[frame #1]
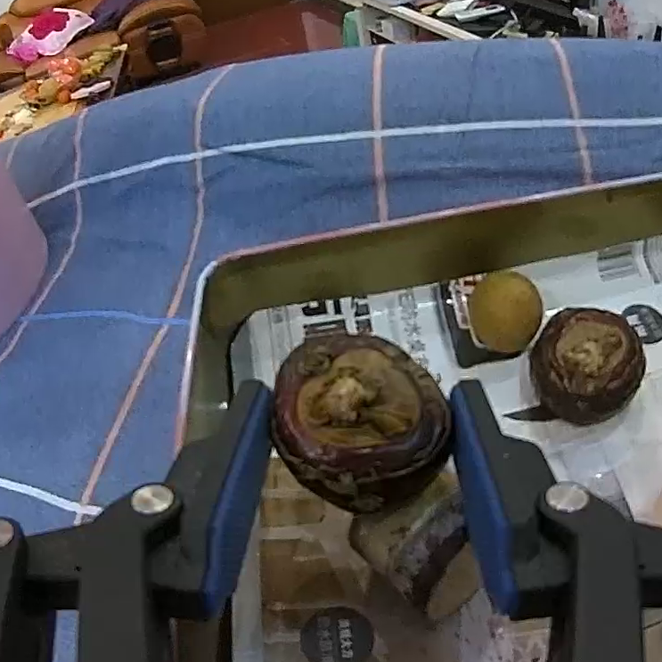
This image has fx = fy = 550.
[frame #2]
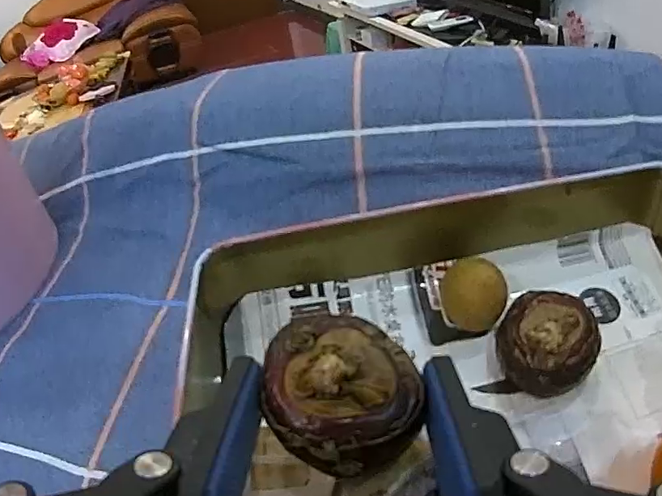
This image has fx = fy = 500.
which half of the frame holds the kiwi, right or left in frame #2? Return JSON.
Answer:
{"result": "right"}
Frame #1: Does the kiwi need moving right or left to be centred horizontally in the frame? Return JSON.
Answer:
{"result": "left"}
